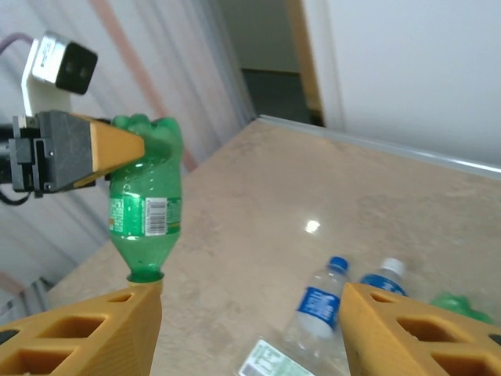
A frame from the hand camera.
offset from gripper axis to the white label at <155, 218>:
left 79 millimetres, down 66 millimetres
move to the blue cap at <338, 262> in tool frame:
right 135 millimetres, down 248 millimetres, forward 305 millimetres
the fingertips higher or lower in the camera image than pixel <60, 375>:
higher
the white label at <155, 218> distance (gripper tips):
178 millimetres
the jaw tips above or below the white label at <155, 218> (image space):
below
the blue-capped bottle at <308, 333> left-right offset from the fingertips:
right 75 millimetres
